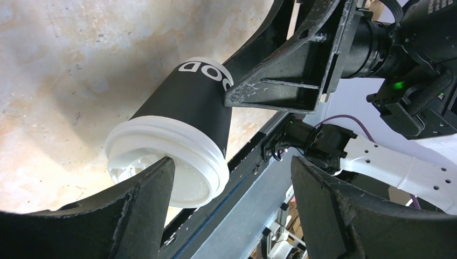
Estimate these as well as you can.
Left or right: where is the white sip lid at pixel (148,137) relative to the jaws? Left
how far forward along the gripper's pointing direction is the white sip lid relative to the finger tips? About 0.5 centimeters
